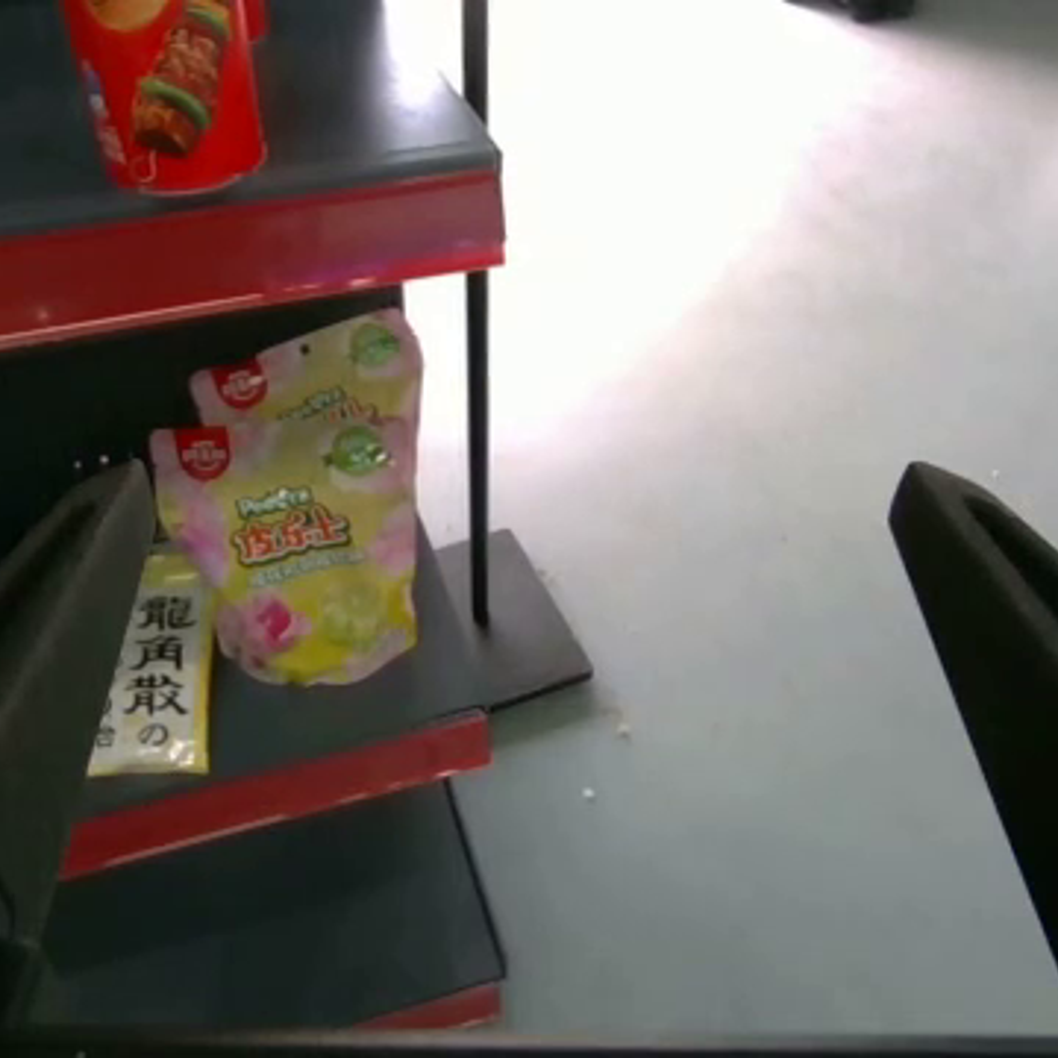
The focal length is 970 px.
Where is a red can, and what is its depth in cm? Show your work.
Pixel: (163, 48)
Opposite edges: (89, 100), (253, 85)
Apparent size = √((253 − 89)² + (100 − 85)²) = 165 px
Real size ≈ 6.0 cm
Distance from the camera = focal length × real size ÷ apparent size = 970 × 6.0 ÷ 165 = 35.3 cm
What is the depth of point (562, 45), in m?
2.76
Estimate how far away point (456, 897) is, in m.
1.03
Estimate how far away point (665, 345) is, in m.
1.89
